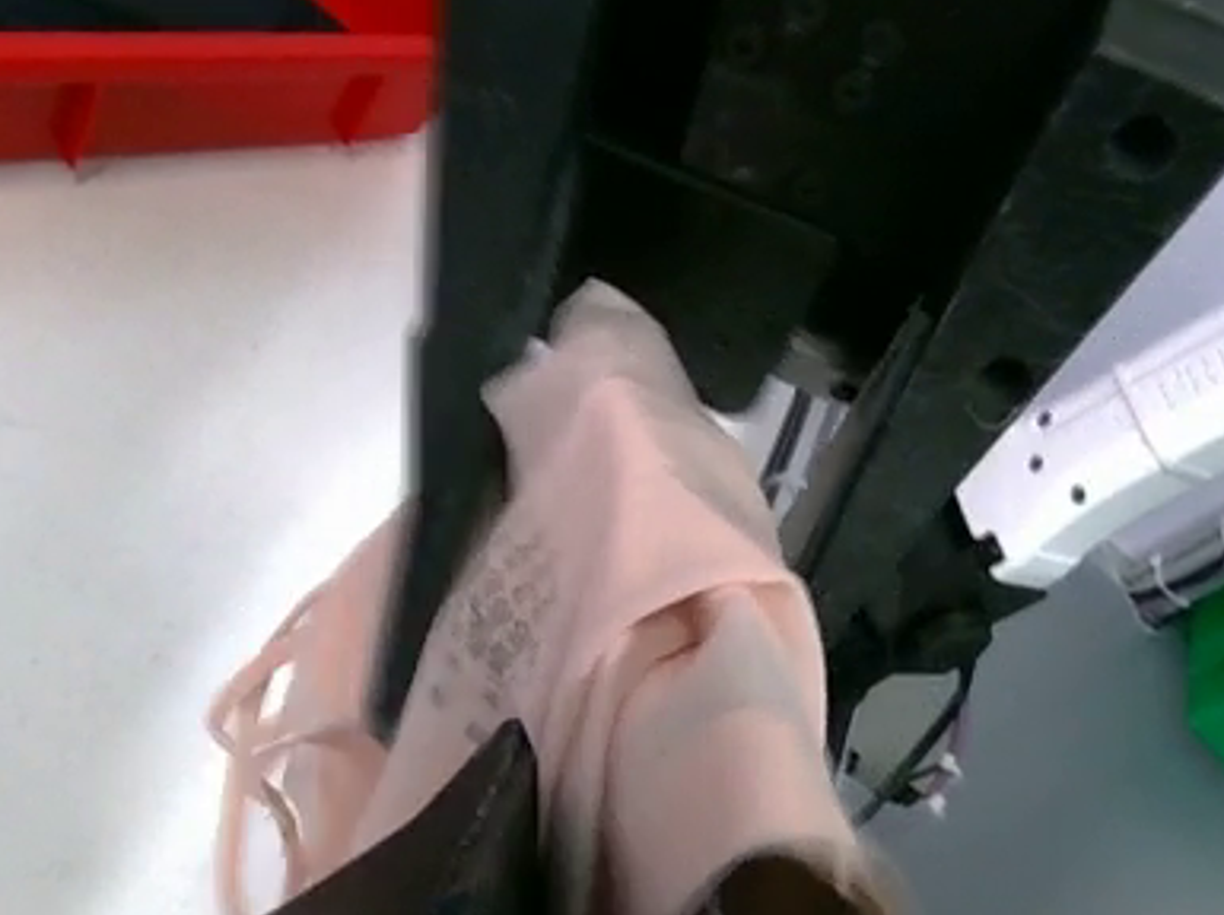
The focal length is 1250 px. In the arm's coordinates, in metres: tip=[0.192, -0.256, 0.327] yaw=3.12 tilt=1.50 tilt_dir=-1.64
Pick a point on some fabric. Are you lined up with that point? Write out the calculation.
Fabric: pixel (631, 614)
Going straight down, the gripper lands at: (601, 746)
Gap right in the image ≈ -0.010 m, after correcting for the viewing angle (in raw pixels, the point is right of the landing spot)
Gap up in the image ≈ 0.002 m
Image right, in the arm's axes = (cos(yaw), sin(yaw)) = (cos(3.12), sin(3.12)) = (-1.000, 0.022)
Image up, in the arm's axes = (-sin(yaw), cos(yaw)) = (-0.022, -1.000)
Move = gap right · image right + gap up · image up = -0.010 · (-1.000, 0.022) + 0.002 · (-0.022, -1.000) = (0.010, -0.002) m
Goal = tip + move = (0.192, -0.256) + (0.010, -0.002) = (0.202, -0.258) m
Distance to move = √(0.010² + (-0.002)²) = 0.010 m
Lined up (within 0.02 m)? 0.010 < 0.02, so yes
